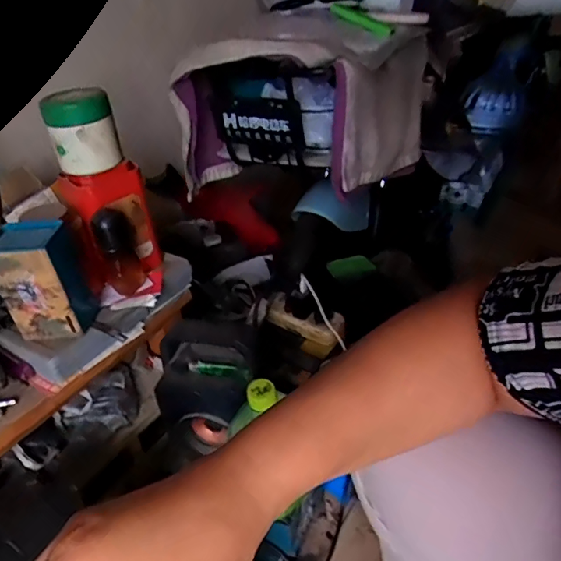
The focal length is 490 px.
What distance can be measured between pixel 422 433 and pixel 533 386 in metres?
0.074

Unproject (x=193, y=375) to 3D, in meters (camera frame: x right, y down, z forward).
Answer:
(-0.110, 0.120, 0.625)

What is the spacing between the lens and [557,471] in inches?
13.98

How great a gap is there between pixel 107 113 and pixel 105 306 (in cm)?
23.4

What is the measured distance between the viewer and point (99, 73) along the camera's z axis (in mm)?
1042

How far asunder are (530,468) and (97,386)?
1.756 ft

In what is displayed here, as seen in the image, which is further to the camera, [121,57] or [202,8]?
[202,8]

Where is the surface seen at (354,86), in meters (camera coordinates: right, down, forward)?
(0.094, -0.247, 0.625)

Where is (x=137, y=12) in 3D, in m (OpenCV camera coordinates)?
(-0.279, -0.523, 0.958)

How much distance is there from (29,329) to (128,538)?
0.424 m

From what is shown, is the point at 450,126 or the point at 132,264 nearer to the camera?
the point at 132,264

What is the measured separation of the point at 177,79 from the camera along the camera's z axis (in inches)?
29.08

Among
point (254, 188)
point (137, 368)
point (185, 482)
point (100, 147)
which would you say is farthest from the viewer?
point (254, 188)

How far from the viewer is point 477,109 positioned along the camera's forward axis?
1818mm

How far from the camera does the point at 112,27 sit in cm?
98.4

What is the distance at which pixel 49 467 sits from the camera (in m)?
0.594

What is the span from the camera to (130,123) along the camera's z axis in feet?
3.609

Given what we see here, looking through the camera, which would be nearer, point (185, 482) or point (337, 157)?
point (185, 482)

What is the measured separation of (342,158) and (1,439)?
536mm

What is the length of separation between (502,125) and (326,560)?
1720mm

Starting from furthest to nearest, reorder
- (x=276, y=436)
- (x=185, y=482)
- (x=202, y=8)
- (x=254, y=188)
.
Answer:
(x=202, y=8), (x=254, y=188), (x=276, y=436), (x=185, y=482)

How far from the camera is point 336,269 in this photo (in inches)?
34.69

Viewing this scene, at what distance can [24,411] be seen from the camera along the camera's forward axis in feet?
1.738
